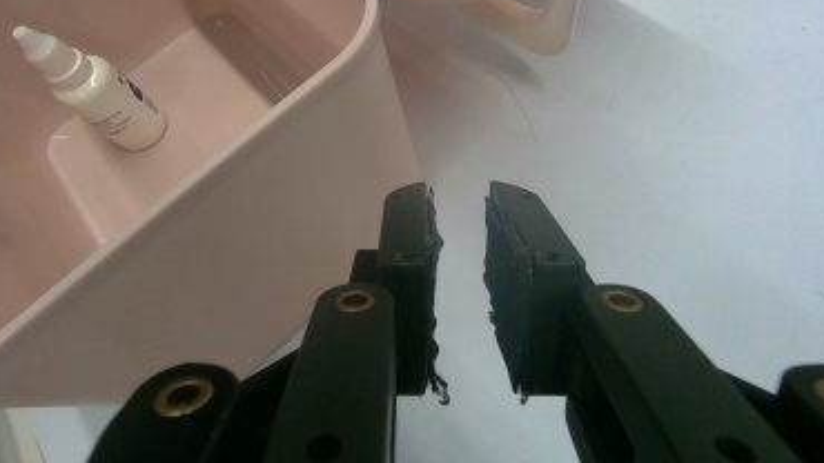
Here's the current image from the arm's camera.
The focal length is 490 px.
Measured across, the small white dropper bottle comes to 28 millimeters.
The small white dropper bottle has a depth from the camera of 237 millimeters.
